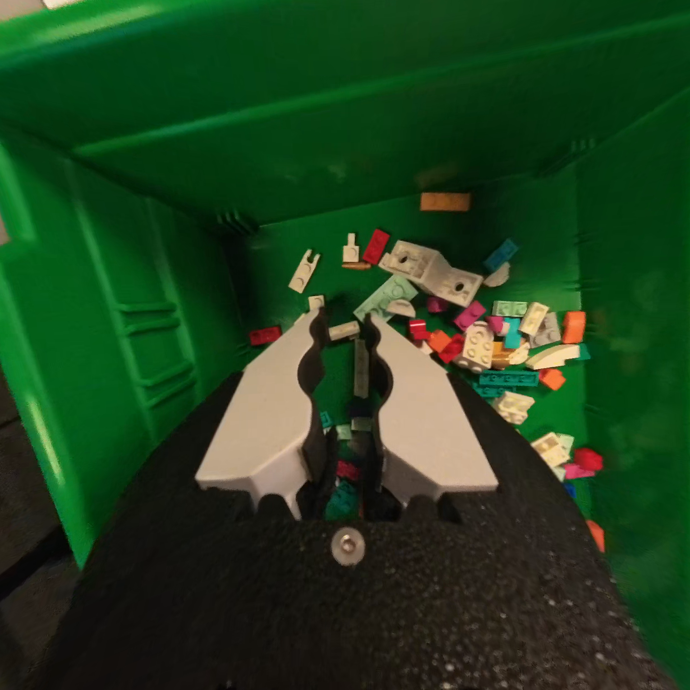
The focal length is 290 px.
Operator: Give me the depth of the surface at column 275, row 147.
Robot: 9.3 cm
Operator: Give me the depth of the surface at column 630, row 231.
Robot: 12.3 cm
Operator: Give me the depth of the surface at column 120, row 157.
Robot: 8.4 cm
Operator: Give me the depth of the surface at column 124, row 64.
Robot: 5.9 cm
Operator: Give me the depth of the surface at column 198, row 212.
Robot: 12.5 cm
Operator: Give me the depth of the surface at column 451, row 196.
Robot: 14.5 cm
